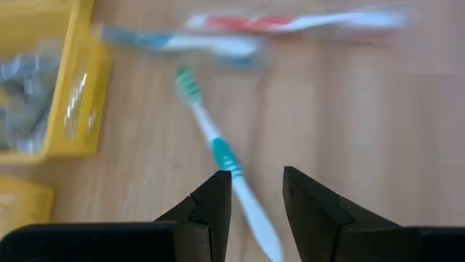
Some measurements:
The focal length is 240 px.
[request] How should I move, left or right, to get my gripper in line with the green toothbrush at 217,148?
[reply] left
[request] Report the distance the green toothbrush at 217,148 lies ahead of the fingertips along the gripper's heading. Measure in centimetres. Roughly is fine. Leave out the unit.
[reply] 7
